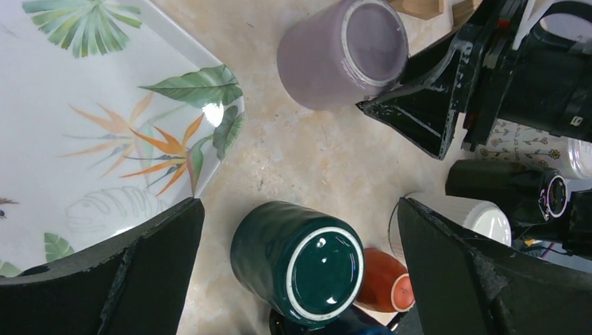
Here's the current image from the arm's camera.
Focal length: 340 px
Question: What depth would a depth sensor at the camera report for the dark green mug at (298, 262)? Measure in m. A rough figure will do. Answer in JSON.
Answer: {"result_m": 0.24}

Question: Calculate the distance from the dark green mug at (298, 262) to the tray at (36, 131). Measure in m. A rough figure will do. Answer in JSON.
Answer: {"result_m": 0.20}

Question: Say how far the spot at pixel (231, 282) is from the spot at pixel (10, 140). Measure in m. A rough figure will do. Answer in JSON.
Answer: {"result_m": 0.19}

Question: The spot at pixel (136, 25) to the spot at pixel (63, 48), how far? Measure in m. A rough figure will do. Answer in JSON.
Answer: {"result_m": 0.05}

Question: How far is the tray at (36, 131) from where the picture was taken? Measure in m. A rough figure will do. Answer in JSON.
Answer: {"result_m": 0.23}

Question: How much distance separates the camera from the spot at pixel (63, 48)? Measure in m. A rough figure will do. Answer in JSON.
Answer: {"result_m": 0.23}

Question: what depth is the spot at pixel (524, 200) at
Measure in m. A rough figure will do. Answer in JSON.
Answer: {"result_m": 0.38}

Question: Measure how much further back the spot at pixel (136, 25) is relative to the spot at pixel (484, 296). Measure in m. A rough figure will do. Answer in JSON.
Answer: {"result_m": 0.18}

